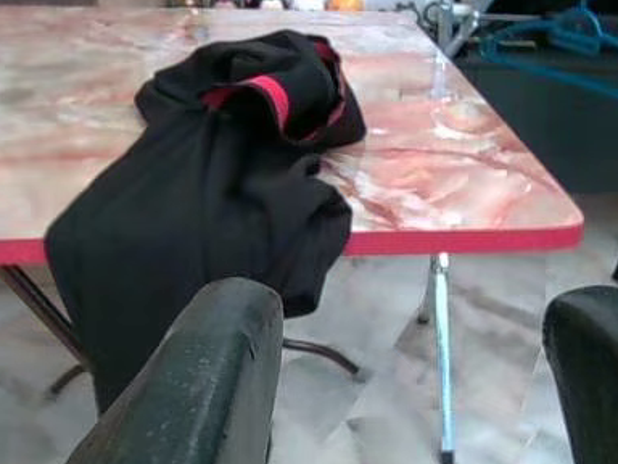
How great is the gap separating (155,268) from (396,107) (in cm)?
34.5

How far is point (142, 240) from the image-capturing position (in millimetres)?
411

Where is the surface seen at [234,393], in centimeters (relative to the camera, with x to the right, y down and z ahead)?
(-0.8, 1.7, 6.8)

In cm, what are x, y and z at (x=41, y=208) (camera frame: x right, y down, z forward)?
(-18.2, -1.5, 46.6)

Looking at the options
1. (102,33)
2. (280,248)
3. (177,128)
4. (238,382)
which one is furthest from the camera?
(102,33)

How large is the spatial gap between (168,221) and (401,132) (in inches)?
10.21

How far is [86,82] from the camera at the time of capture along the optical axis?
29.19 inches

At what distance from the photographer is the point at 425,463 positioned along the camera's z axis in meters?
1.17

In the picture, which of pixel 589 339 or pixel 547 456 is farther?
pixel 547 456

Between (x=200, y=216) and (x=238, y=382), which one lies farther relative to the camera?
(x=200, y=216)

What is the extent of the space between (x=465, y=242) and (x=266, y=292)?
34.8cm

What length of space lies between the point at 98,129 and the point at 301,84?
9.08 inches

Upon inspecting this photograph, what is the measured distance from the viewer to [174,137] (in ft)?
1.61

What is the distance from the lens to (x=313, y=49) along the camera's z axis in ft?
1.75

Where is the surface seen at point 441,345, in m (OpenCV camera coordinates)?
(0.244, 0.208, 1.171)

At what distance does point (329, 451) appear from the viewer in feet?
3.95

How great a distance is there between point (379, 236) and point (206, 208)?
11.1 cm

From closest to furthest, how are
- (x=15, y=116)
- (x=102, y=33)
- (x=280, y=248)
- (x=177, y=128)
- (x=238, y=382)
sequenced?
(x=238, y=382) < (x=280, y=248) < (x=177, y=128) < (x=15, y=116) < (x=102, y=33)

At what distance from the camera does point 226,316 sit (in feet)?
0.27

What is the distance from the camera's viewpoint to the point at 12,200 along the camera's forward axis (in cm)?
48.0

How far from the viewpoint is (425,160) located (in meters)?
0.53

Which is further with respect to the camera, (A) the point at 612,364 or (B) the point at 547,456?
(B) the point at 547,456
